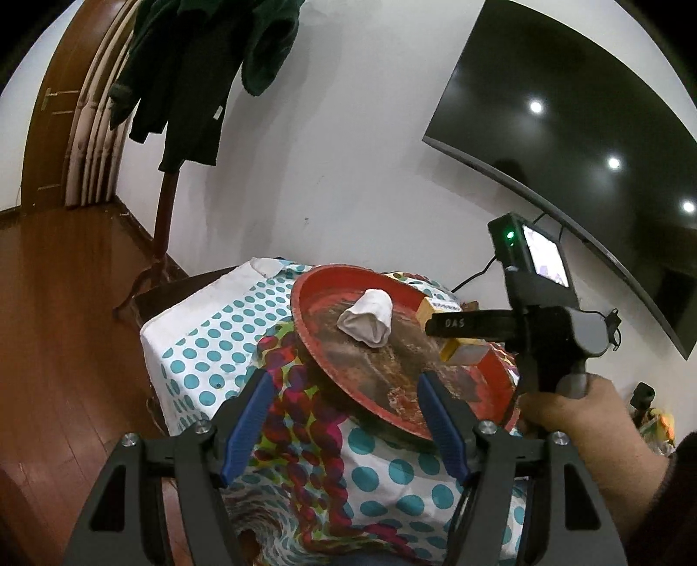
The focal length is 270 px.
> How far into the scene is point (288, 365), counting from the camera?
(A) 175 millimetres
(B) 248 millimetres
B
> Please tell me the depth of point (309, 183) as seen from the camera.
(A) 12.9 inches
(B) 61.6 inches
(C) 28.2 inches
C
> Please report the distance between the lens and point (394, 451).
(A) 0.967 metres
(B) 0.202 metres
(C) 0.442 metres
B
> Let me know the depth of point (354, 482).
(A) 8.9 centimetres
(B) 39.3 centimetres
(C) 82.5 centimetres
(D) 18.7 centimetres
D
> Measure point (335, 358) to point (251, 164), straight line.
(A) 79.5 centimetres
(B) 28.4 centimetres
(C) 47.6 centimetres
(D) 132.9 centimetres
A
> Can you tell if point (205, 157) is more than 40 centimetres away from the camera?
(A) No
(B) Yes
B
